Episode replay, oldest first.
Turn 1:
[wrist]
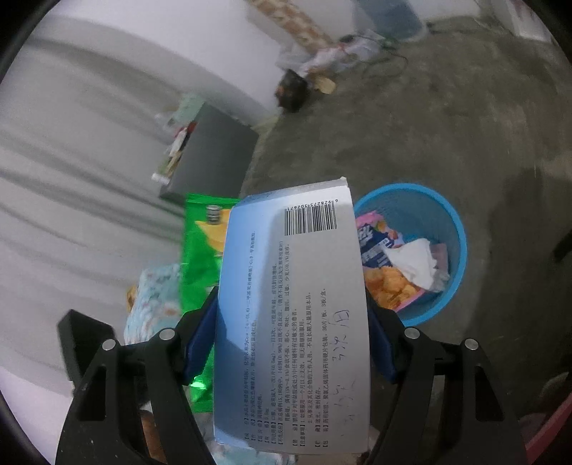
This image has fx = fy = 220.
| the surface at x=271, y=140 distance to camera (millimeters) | 1095 |
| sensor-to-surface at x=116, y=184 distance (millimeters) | 979 |
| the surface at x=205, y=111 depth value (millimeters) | 1103 |
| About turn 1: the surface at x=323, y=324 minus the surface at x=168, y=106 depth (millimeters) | -938 |
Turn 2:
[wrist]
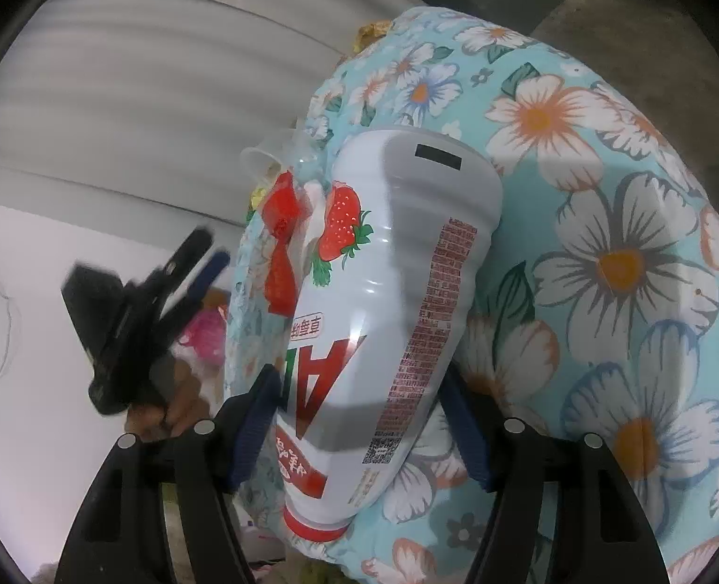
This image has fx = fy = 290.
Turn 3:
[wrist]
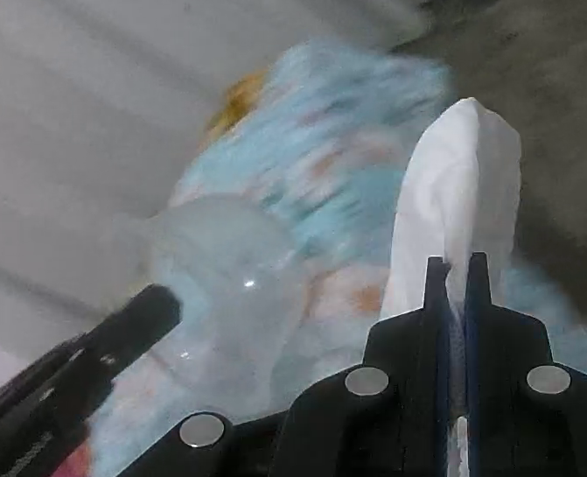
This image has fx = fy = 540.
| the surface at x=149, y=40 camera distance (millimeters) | 1211 |
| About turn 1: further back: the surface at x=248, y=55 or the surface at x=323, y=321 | surface at x=248, y=55 |
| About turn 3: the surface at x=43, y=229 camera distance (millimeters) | 1348 |
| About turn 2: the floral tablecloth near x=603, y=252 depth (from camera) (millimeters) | 76 |
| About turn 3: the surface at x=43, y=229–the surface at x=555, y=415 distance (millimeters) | 1465 |
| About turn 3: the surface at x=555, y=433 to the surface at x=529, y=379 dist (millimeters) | 10 |
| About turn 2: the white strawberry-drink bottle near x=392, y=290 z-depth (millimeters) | 88 |
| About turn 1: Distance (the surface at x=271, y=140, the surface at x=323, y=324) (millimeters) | 1160 |
